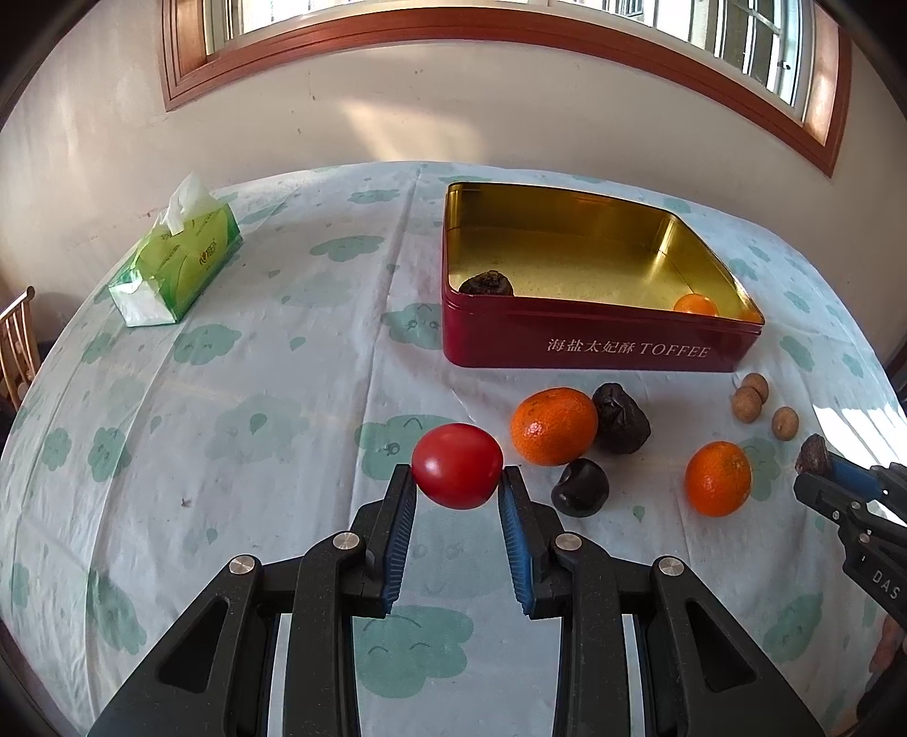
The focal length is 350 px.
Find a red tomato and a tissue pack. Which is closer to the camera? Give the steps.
Red tomato: pixel (457, 474), depth ≈ 10.5 cm
Tissue pack: pixel (177, 255), depth ≈ 21.9 cm
Compare the depths: 10.5 < 21.9
Answer: red tomato
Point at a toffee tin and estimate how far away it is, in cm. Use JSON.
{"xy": [596, 349], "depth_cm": 19.4}
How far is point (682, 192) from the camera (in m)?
0.52
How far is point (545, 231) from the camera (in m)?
0.31
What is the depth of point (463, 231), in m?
0.31
